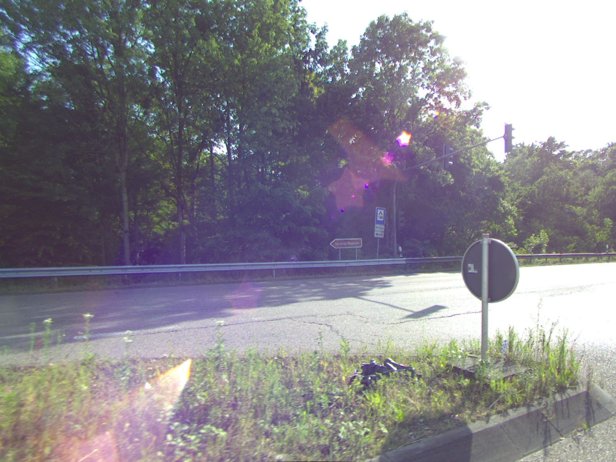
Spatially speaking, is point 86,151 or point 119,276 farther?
point 86,151

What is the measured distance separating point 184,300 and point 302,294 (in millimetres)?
3045

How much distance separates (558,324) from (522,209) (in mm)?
46073

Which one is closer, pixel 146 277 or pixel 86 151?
pixel 146 277

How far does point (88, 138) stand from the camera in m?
17.0

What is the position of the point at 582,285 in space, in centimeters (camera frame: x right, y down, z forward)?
(852, 163, 1156)

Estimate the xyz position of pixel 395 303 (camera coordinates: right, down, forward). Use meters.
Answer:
(1.99, 1.58, 8.52)

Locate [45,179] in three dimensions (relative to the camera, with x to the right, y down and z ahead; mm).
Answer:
(-10554, -1976, 15486)

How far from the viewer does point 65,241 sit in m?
16.0

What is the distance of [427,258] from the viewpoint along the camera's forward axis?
856 inches

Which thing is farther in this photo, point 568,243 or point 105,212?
point 568,243

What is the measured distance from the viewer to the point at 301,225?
64.7ft

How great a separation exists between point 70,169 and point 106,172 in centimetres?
134

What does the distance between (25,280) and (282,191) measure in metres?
10.3

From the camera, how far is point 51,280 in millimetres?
12715

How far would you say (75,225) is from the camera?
656 inches

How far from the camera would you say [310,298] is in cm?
957

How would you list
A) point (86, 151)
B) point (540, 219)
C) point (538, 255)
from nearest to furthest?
point (86, 151)
point (538, 255)
point (540, 219)

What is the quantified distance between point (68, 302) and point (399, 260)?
15.7 meters

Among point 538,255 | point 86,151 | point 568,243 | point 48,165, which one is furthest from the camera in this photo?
point 568,243

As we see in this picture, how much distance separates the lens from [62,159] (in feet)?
56.9

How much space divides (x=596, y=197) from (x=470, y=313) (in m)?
50.7

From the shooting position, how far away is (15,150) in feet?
55.6
